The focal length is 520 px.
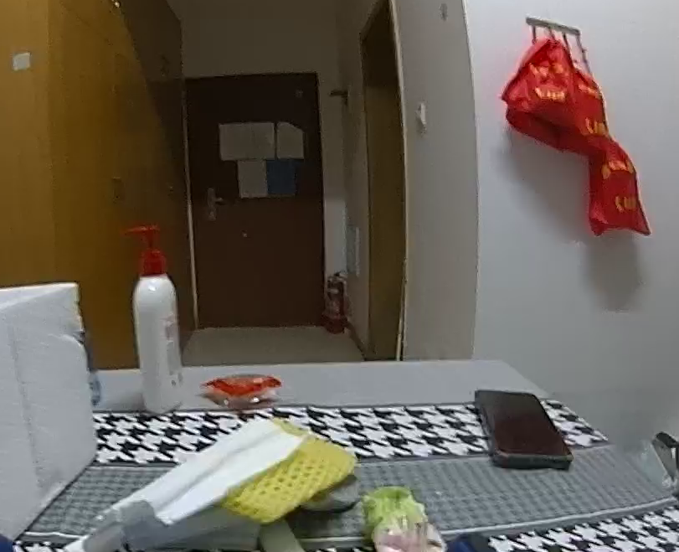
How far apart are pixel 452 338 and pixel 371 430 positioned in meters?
1.268

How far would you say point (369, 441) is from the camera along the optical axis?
18.15 inches

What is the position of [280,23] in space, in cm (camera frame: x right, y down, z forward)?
(-36.5, -209.9, 386.4)

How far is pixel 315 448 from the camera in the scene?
331 mm

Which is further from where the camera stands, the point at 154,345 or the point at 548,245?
the point at 548,245

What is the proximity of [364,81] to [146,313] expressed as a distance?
2.744 metres

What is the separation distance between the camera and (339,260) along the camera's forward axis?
4152mm

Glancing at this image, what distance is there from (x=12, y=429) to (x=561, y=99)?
1488 millimetres

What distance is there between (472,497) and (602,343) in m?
1.441

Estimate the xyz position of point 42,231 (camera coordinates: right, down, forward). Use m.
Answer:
(-0.918, -0.178, 1.427)

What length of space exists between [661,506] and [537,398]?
0.216 m

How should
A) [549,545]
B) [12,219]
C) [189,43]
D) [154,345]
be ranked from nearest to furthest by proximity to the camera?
1. [549,545]
2. [154,345]
3. [12,219]
4. [189,43]

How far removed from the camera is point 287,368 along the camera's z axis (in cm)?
68.0

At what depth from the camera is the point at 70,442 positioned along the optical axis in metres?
0.358

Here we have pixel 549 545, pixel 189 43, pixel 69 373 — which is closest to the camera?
pixel 549 545

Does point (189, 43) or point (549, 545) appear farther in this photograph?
point (189, 43)

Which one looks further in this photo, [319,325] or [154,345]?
[319,325]

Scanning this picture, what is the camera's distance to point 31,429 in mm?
302

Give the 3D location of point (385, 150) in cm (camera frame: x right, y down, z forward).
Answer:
(28.6, -73.5, 294.0)

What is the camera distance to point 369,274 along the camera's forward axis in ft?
10.108

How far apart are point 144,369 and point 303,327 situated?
3.677 m

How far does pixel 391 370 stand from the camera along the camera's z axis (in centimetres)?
67.7

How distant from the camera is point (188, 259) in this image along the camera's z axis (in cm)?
390.5
